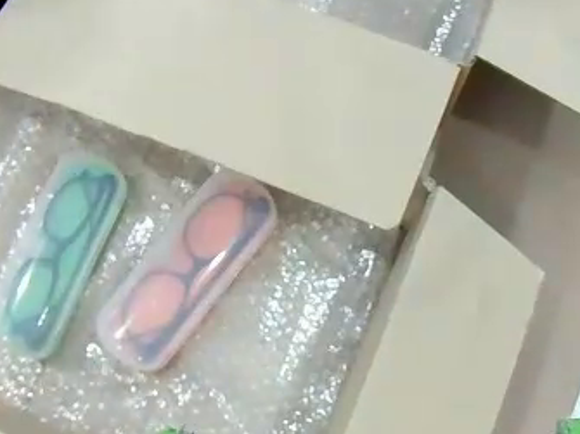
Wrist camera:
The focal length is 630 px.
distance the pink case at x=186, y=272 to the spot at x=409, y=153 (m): 0.195
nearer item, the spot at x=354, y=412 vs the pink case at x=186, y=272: spot at x=354, y=412
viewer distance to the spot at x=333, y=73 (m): 0.412
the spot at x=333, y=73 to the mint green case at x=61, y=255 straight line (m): 0.249
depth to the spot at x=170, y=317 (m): 0.466
